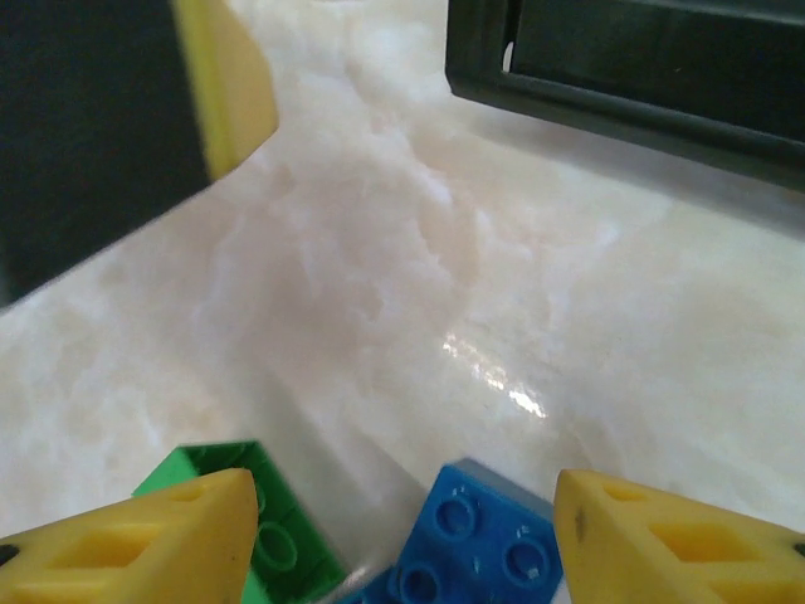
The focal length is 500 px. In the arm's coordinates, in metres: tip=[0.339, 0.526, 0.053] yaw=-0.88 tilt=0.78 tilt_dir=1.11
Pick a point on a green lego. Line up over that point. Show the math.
Green lego: at (294, 566)
Spot straight below the gripper: (436, 484)
Offset right in the image ~ -0.040 m
Offset up in the image ~ -0.022 m
Image right, in the arm's axes = (cos(yaw), sin(yaw)) = (cos(-0.88), sin(-0.88)) = (0.637, -0.771)
Image up, in the arm's axes = (-sin(yaw), cos(yaw)) = (0.771, 0.637)
Move = offset right * image right + offset up * image up = -0.040 * (0.637, -0.771) + (-0.022) * (0.771, 0.637) = (-0.042, 0.017) m
New position = tip + move = (0.339, 0.526) + (-0.042, 0.017) = (0.297, 0.543) m
Distance to move = sqrt((-0.042)**2 + 0.017**2) = 0.045 m
Lined up already (within 0.02 m)? 0.045 >= 0.02, so no
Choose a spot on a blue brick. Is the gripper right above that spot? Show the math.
Blue brick: at (482, 546)
Spot straight below the gripper: (436, 484)
Offset right in the image ~ 0.011 m
Offset up in the image ~ -0.012 m
Image right, in the arm's axes = (cos(yaw), sin(yaw)) = (cos(-0.88), sin(-0.88)) = (0.637, -0.771)
Image up, in the arm's axes = (-sin(yaw), cos(yaw)) = (0.771, 0.637)
Move = offset right * image right + offset up * image up = 0.011 * (0.637, -0.771) + (-0.012) * (0.771, 0.637) = (-0.002, -0.016) m
New position = tip + move = (0.339, 0.526) + (-0.002, -0.016) = (0.337, 0.510) m
Distance to move = sqrt((-0.002)**2 + (-0.016)**2) = 0.016 m
Lined up (within 0.02 m)? 0.016 < 0.02, so yes
